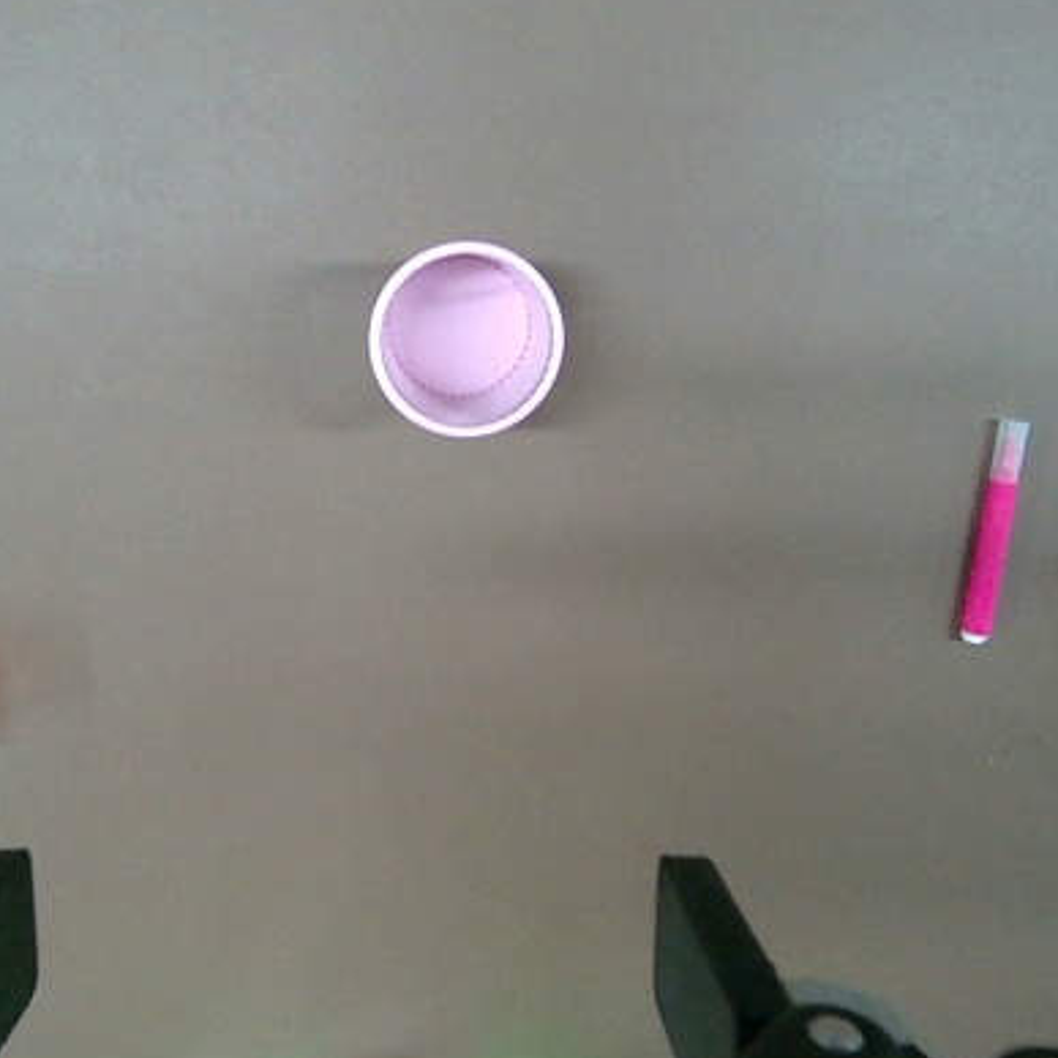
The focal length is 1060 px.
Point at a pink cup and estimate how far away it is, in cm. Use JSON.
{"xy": [467, 339], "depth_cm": 56.4}
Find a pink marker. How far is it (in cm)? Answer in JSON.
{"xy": [1013, 429], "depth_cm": 58.7}
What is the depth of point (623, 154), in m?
0.555
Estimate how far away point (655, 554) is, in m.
0.608
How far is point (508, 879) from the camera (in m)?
0.660
